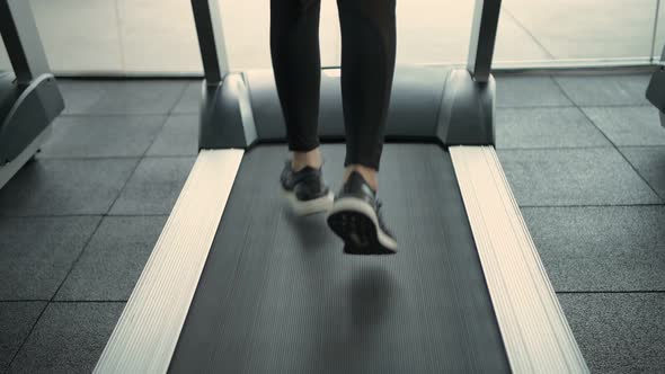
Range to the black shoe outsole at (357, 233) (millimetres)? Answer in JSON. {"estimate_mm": 2094}
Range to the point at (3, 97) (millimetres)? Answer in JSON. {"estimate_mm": 2874}
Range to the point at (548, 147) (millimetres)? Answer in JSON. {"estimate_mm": 3119}
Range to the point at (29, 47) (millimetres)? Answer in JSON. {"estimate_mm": 2952}
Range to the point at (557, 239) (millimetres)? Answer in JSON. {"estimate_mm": 2607}
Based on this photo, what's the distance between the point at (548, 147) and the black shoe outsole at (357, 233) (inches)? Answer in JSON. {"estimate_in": 49.3}
